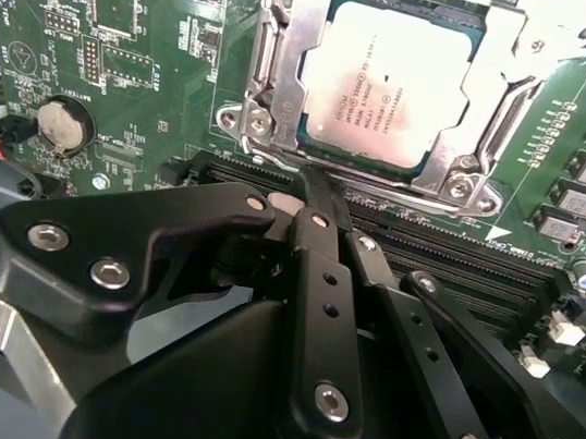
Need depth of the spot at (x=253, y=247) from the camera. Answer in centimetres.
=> Looks like 11.2 centimetres.
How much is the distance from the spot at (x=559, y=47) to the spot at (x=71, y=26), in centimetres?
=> Roughly 15.7 centimetres in a straight line.
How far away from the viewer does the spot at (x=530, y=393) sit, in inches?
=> 3.7 inches or so.
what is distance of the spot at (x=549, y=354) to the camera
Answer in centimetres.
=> Close to 15.7 centimetres.
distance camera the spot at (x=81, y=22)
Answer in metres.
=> 0.148 metres, roughly.
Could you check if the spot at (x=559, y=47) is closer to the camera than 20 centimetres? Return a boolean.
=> true
